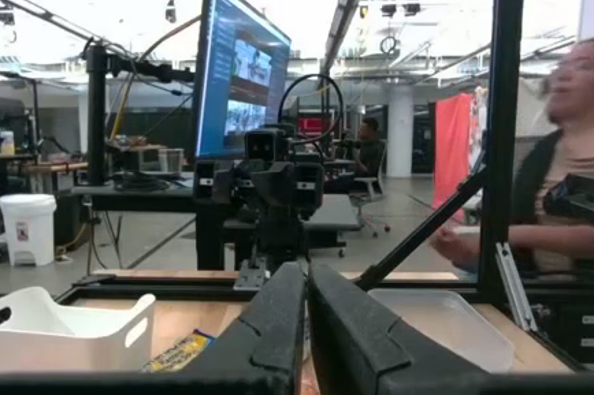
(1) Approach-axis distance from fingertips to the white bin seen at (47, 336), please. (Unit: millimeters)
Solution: Depth-wise, along the approach, the white bin seen at (47, 336) lies in front of the fingers by 278 mm.
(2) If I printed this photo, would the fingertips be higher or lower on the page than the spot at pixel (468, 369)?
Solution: The fingertips are higher in the photo.
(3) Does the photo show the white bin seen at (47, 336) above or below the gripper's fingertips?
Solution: In the photo, the white bin seen at (47, 336) is below the gripper's fingertips.
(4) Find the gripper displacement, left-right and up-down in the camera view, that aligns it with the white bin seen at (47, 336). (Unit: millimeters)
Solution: Aiming the tool tip at the white bin seen at (47, 336) without moving forward requires 233 mm to the left and 225 mm down.
